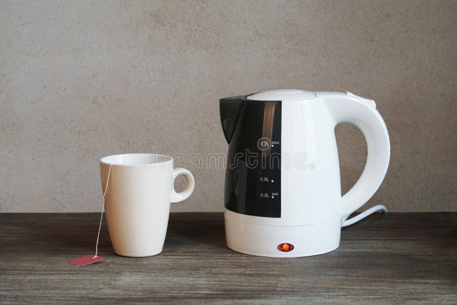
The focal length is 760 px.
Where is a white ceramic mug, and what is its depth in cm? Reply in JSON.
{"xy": [140, 200], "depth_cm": 83.0}
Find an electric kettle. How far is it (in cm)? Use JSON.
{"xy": [295, 170], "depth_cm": 83.8}
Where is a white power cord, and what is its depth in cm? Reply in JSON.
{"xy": [364, 215], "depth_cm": 100.0}
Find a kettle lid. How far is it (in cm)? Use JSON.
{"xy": [283, 95], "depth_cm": 86.2}
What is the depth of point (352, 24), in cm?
108.8
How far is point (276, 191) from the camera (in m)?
0.840
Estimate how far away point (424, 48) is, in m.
1.096
